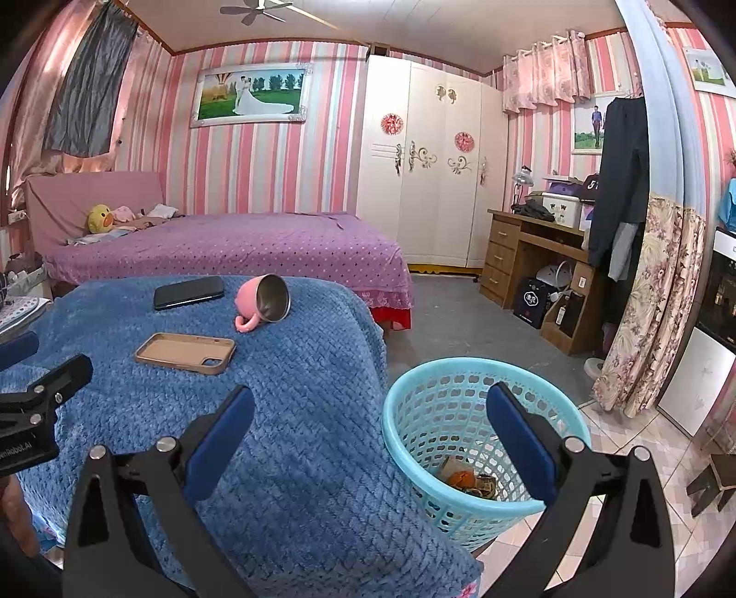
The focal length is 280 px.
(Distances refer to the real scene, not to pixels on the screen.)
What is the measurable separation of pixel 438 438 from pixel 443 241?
8.370ft

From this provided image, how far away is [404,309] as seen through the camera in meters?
1.26

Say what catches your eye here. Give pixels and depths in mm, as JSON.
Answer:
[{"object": "light blue plastic basket", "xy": [479, 432], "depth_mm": 404}, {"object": "blue-blanketed table", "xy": [285, 414], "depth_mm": 262}, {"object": "wooden desk", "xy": [534, 257], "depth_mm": 1915}]

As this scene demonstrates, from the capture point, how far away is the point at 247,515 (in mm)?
154

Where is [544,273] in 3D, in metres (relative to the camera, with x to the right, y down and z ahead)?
(1.354, -0.221, 1.880)

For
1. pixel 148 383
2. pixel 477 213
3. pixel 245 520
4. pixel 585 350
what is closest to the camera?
pixel 245 520

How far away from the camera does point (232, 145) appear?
8.193 ft

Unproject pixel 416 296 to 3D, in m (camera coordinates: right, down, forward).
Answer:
(0.371, -0.044, 2.163)

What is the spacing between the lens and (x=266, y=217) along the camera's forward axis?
212.4cm

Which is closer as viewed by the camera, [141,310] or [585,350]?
[141,310]

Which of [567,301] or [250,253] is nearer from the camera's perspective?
[250,253]

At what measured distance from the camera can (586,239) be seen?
3.873 ft

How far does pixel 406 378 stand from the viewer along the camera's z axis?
0.34 m

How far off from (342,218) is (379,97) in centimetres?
124.1

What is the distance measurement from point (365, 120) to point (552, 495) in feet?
8.92

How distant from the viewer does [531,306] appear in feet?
5.96

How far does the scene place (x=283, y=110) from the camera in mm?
2460

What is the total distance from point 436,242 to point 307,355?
2.57 meters
